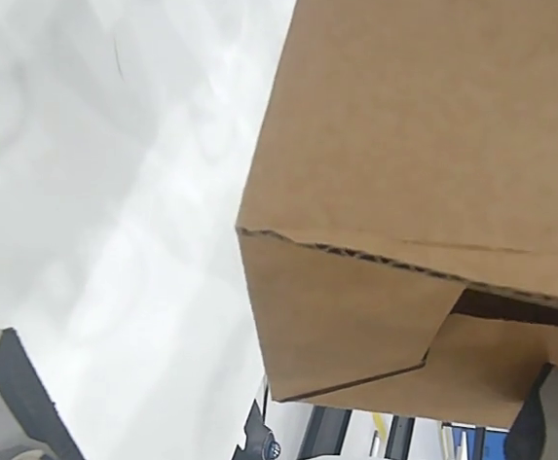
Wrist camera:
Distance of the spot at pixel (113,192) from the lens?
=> 289 millimeters
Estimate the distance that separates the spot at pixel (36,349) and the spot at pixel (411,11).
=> 223 millimeters
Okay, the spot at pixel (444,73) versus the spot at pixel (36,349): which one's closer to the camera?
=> The spot at pixel (444,73)
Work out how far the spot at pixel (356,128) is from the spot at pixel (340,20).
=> 29 millimeters
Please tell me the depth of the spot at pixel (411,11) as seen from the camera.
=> 93 millimeters
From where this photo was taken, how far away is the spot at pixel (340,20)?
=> 92 millimeters
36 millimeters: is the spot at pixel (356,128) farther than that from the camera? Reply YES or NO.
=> YES
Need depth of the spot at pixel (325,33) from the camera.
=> 90 millimeters
